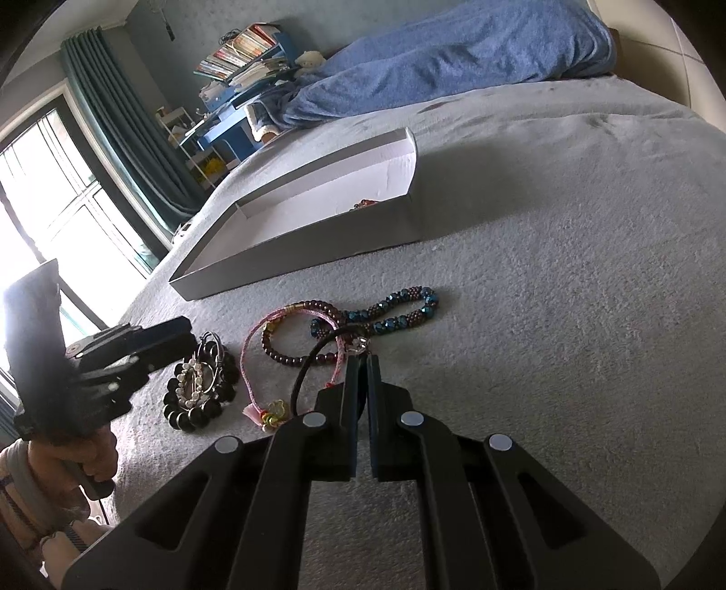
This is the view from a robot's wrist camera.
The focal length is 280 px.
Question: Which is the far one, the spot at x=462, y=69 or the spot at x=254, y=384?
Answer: The spot at x=462, y=69

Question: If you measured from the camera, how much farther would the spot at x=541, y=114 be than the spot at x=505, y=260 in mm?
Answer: 144 mm

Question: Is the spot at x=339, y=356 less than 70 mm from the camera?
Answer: No

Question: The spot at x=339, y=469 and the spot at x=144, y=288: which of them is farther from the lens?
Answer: The spot at x=144, y=288

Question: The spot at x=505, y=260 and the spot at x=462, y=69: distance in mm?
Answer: 840 mm

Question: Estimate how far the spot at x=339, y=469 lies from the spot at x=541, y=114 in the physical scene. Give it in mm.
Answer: 488 mm

